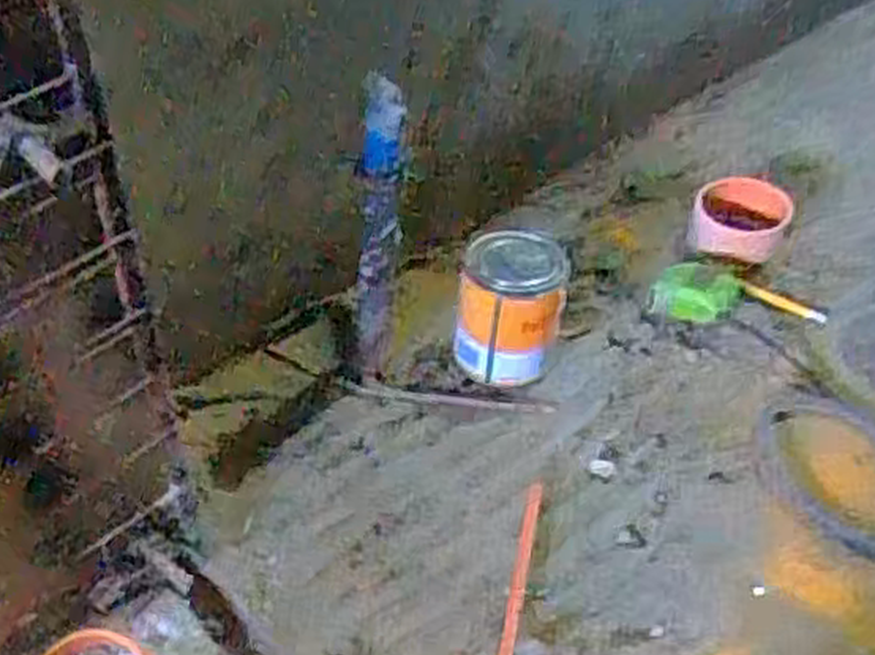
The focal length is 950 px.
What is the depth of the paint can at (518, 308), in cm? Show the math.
Edge pixels: (510, 229), (510, 388)
Actual size ≈ 13.2 cm
Apparent size = 388 - 229 = 159 px
Depth = focal length * actual size / apparent size = 950 * 13.2 / 159 = 78.9 cm
